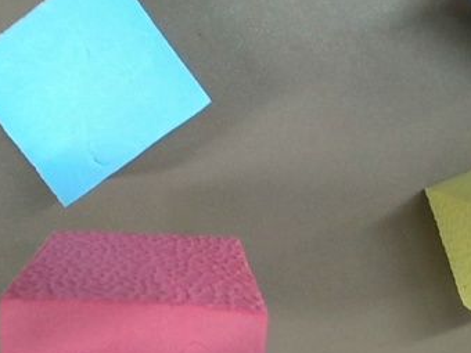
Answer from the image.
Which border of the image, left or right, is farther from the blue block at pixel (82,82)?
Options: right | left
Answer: right
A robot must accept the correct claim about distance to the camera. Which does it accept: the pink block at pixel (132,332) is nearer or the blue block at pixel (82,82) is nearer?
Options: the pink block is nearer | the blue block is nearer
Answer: the pink block is nearer
